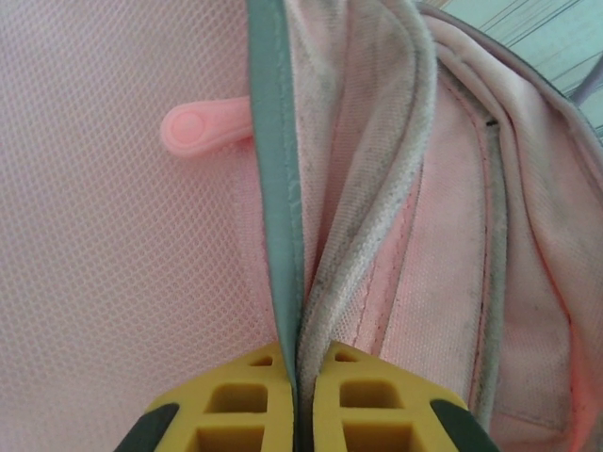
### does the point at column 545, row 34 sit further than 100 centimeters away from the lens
nope

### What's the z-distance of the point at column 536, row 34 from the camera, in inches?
19.5

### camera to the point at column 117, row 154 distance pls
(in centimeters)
12.3

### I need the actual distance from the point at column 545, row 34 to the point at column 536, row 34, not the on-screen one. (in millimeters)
11

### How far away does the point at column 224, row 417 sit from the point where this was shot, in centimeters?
6.1

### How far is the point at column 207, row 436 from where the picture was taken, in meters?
0.060

